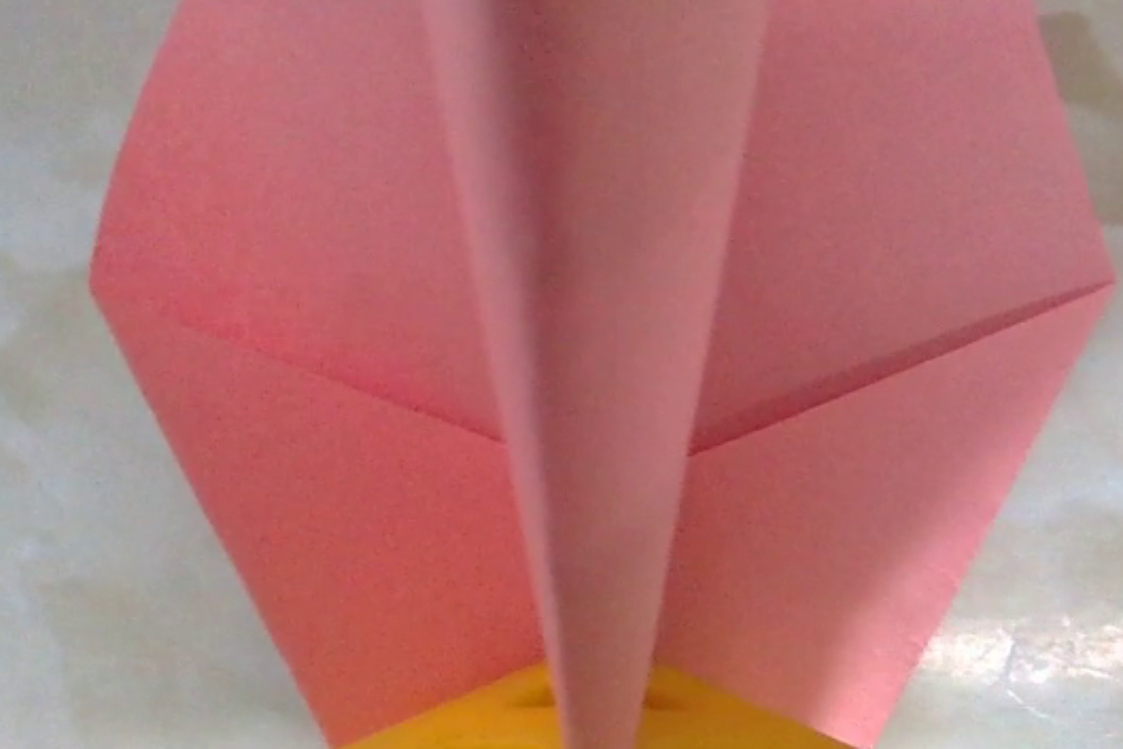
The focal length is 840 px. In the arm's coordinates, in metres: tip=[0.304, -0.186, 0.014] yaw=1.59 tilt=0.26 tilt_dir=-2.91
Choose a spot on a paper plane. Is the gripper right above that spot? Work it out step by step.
Paper plane: pixel (336, 410)
Where the gripper would land: (605, 687)
Offset right in the picture ≈ -0.029 m
Offset up in the picture ≈ 0.033 m
Picture right, in the arm's axes = (cos(yaw), sin(yaw)) = (cos(1.59), sin(1.59)) = (-0.019, 1.000)
Picture up, in the arm's axes = (-sin(yaw), cos(yaw)) = (-1.000, -0.019)
Move = offset right * picture right + offset up * picture up = -0.029 * (-0.019, 1.000) + 0.033 * (-1.000, -0.019) = (-0.032, -0.030) m
New position = tip + move = (0.304, -0.186) + (-0.032, -0.030) = (0.272, -0.216) m
Length of the move = sqrt((-0.032)^2 + (-0.030)^2) = 0.044 m
Lined up (within 0.02 m)? 0.044 >= 0.02, so no
